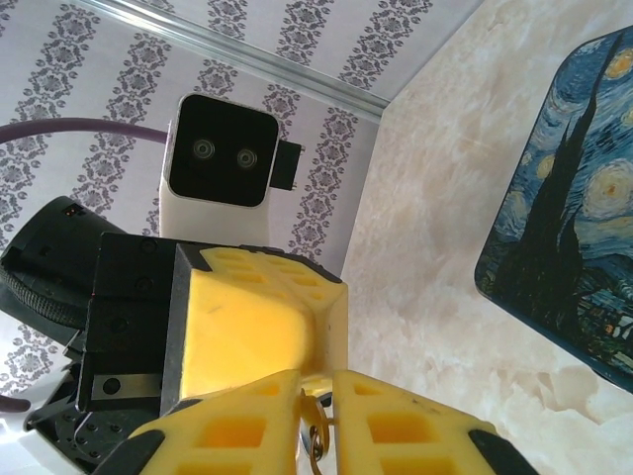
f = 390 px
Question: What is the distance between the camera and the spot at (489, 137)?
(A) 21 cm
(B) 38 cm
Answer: (B)

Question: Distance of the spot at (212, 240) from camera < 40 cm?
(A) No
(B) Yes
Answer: (B)

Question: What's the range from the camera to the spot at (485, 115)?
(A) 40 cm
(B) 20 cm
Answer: (A)

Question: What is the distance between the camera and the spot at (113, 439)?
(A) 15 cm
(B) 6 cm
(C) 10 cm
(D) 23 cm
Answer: (D)

